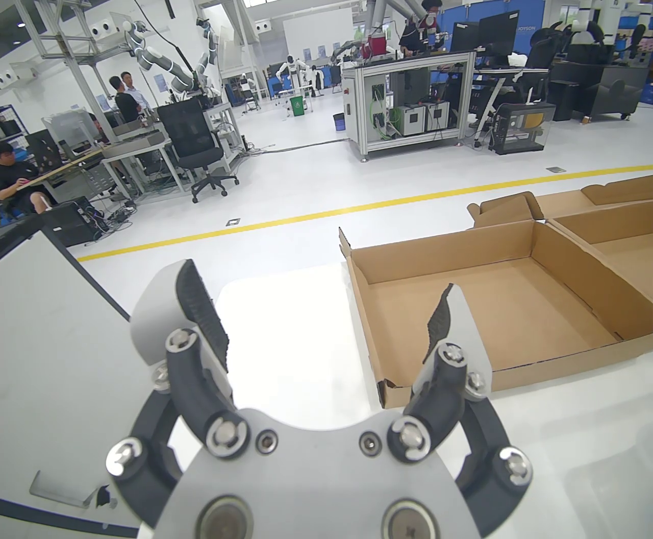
<question>How much distance separates the camera from the spot at pixel (111, 260)? I need it in m.</question>
<answer>2.27</answer>
<question>Say how far the pale floor located at (317, 173) is from the office chair located at (198, 142). I need it in m.</question>
<answer>1.48</answer>
<question>Depth reading at the empty cardboard box located at (443, 268)? I need it in m.</question>
<answer>0.42</answer>
